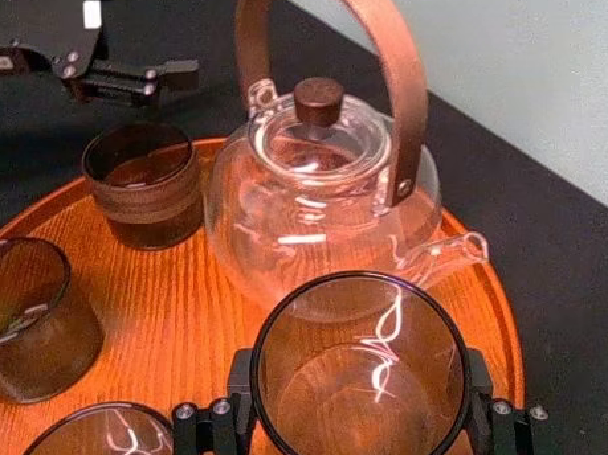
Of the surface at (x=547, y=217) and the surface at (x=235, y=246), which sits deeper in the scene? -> surface at (x=547, y=217)
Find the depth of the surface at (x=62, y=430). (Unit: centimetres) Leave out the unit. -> 21.5
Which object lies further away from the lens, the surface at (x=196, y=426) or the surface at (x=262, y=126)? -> surface at (x=262, y=126)
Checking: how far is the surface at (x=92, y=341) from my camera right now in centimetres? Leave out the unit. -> 29.4
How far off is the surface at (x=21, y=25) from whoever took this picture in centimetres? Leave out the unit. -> 30.1
